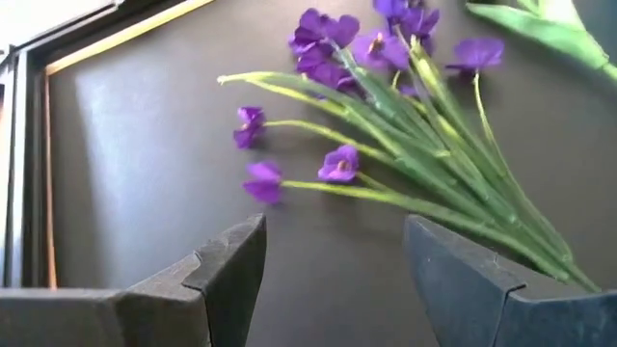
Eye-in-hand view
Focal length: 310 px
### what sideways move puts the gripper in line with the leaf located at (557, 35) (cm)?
Should be 15.3 centimetres right.

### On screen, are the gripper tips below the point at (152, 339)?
No.

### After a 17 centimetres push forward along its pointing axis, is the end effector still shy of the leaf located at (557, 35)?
no

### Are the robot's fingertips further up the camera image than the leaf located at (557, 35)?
No.

